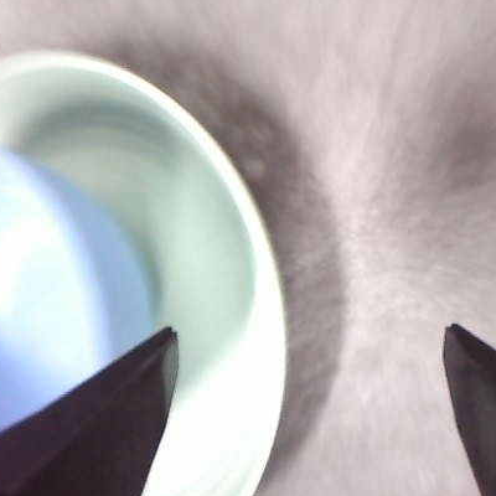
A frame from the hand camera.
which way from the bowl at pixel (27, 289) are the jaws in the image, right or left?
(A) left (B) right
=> B
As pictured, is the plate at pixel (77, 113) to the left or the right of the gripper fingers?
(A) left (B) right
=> A
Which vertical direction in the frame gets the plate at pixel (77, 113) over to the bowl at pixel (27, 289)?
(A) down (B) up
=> A
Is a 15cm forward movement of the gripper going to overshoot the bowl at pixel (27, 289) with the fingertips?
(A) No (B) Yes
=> B
